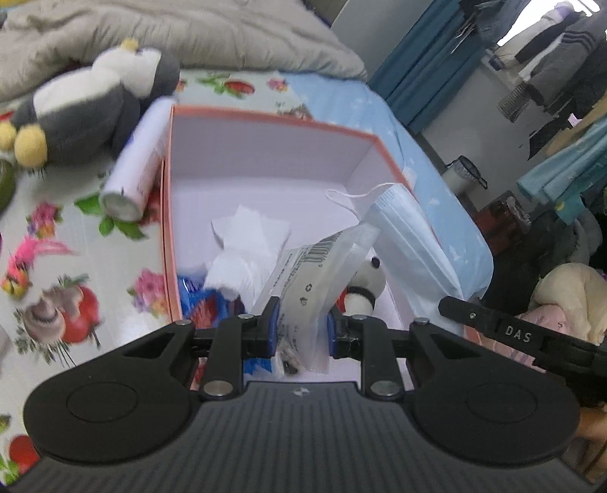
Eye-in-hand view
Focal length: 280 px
Which lies at a shorter distance from the camera: the mask @ 406,234 or the pink-rimmed box @ 265,117?
=> The mask is the nearer one.
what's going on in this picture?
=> a black gripper is holding a clear plastic wrapper over an open box of odds and ends, on a bed or table with a fruit-patterned cover in a cluttered room.
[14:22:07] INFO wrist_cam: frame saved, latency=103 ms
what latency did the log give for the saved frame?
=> 103 ms
Say the depth of the surface at 396,103. [centimeters]
=> About 206 centimetres.
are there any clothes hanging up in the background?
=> yes, at the top right
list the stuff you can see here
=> an open box, a clear plastic wrapper, a face mask, white tissue, a penguin-like plush, a white tube, a patterned cover, a blanket and hanging clothes.
What's the range from the camera to the white tube @ 140,162 (centimeters)?
=> The depth is 29 centimetres.
Can you tell how far the surface at 148,210 is from the camera (centimeters)?
=> Looks like 32 centimetres.
